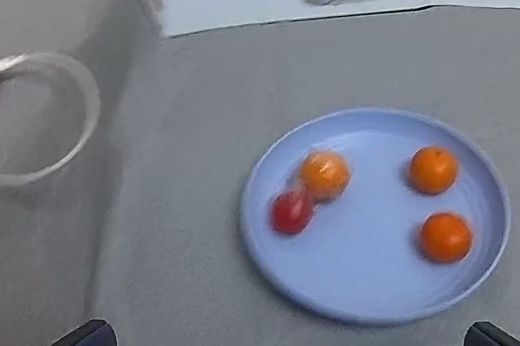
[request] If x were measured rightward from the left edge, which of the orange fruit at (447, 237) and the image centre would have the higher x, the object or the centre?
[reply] the object
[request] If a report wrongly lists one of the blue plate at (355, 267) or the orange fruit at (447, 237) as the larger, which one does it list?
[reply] the orange fruit
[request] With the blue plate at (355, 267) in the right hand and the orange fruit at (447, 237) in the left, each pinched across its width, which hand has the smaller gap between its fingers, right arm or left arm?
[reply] left arm
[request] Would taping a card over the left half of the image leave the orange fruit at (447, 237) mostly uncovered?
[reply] yes
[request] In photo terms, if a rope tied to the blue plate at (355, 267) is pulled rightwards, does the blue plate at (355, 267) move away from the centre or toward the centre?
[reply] away from the centre
